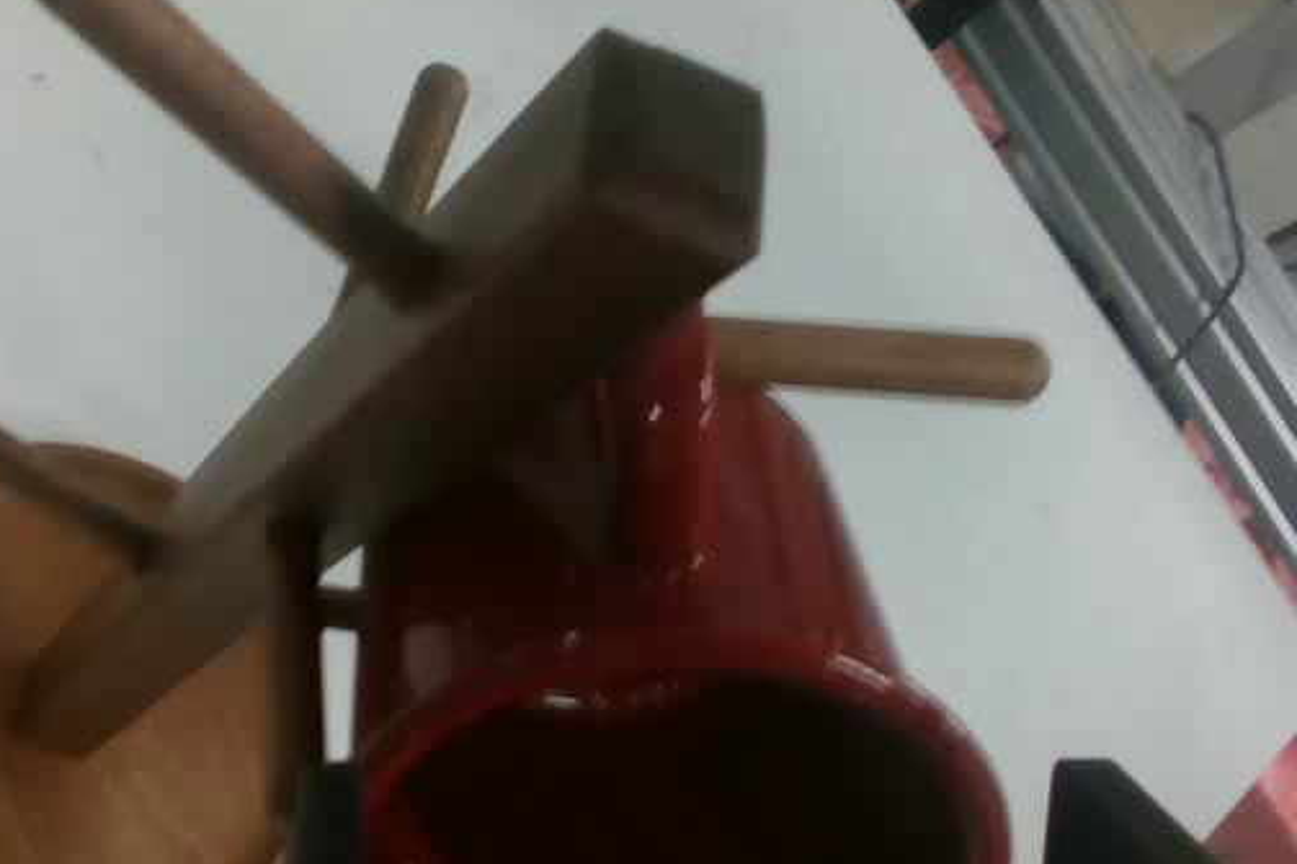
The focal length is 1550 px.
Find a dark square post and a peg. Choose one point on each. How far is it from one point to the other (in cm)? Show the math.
Dark square post: at (419, 375), depth ≈ 20.9 cm
Peg: at (885, 364), depth ≈ 20.8 cm
Difference in the image plane ≈ 6.2 cm
Depth difference = 20.9 − 20.8 = 0.1 cm
Distance = √(difference in the image plane² + depth difference²) = √(6.2² + 0.1²) = 6.2 cm
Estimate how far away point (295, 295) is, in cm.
52.3
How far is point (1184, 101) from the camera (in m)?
0.969
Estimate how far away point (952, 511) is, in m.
0.629
